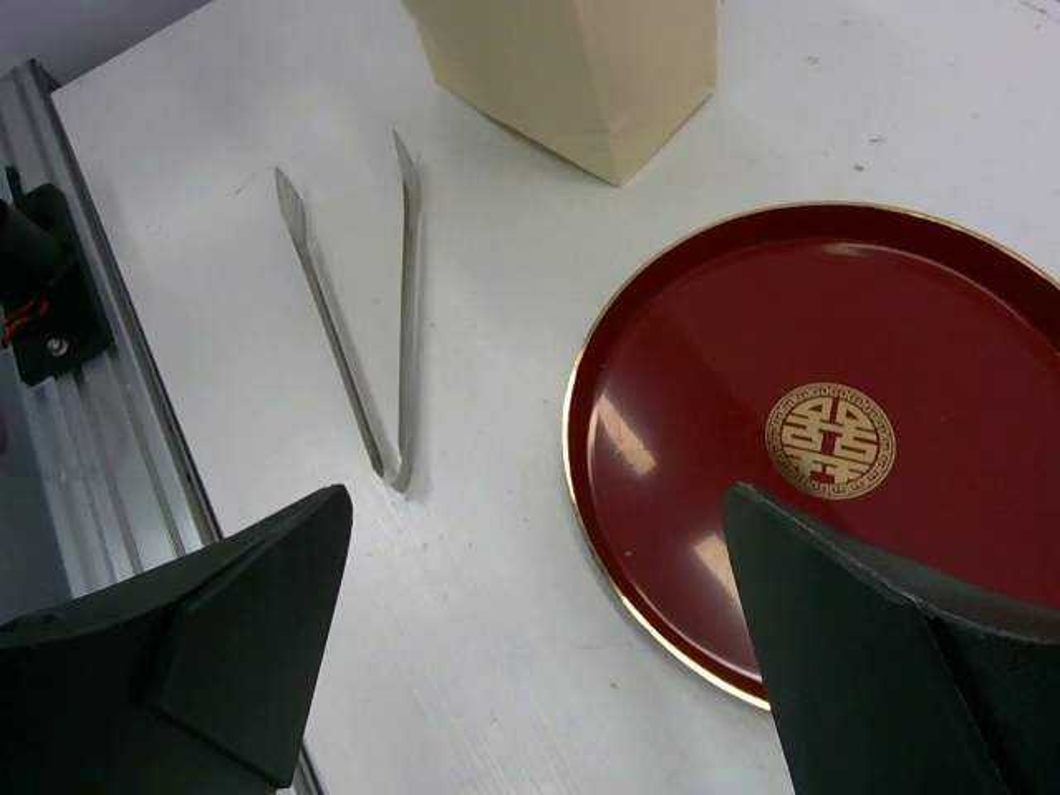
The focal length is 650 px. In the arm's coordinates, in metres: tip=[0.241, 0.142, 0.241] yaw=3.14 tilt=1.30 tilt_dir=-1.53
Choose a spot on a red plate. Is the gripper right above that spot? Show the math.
Red plate: at (852, 360)
Spot straight below the gripper: (612, 608)
Error right in the picture ~ 0.149 m
Error up in the picture ~ 0.139 m
Picture right, in the arm's axes = (cos(yaw), sin(yaw)) = (cos(3.14), sin(3.14)) = (-1.000, 0.002)
Picture up, in the arm's axes = (-sin(yaw), cos(yaw)) = (-0.002, -1.000)
Move = error right * picture right + error up * picture up = 0.149 * (-1.000, 0.002) + 0.139 * (-0.002, -1.000) = (-0.149, -0.139) m
Target = tip + move = (0.241, 0.142) + (-0.149, -0.139) = (0.092, 0.003) m
Length of the move = sqrt((-0.149)**2 + (-0.139)**2) = 0.204 m
Lined up (within 0.02 m)? 0.204 >= 0.02, so no
